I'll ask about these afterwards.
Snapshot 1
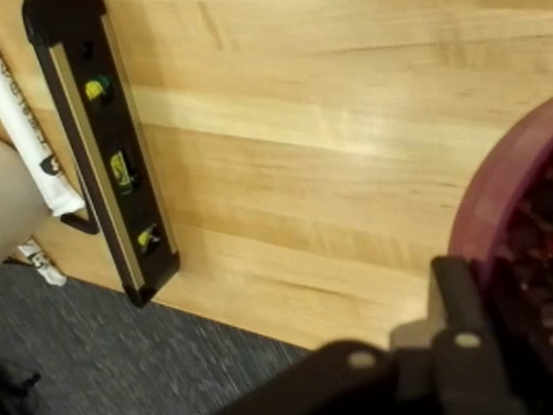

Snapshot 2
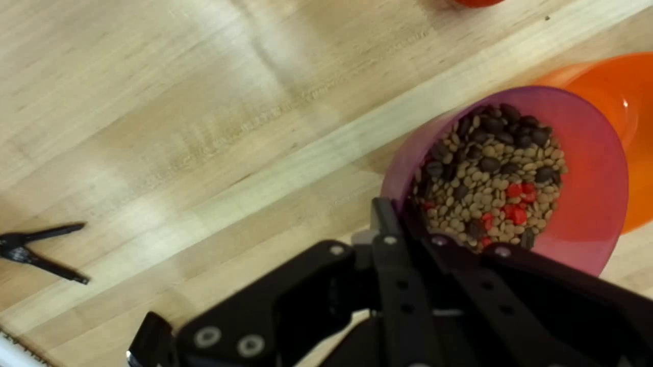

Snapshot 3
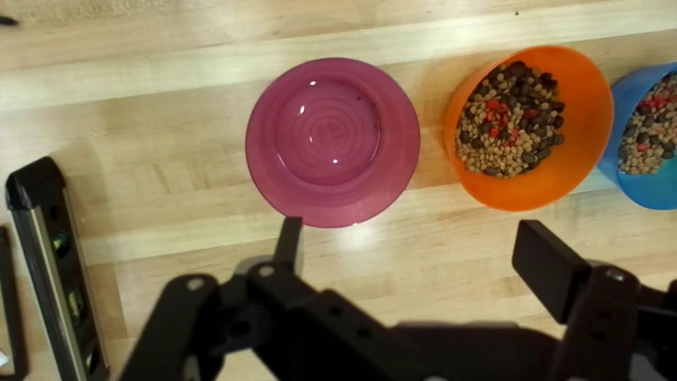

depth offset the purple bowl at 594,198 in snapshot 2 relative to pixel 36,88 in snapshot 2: -4.7 centimeters
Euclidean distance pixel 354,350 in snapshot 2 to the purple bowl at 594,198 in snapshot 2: 17.4 centimeters
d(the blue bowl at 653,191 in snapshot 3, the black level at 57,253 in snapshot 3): 48.2 centimeters
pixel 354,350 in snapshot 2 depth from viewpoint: 8.3 centimeters
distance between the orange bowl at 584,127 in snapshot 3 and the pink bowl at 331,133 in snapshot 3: 18.9 centimeters
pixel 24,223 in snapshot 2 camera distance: 27.9 centimeters
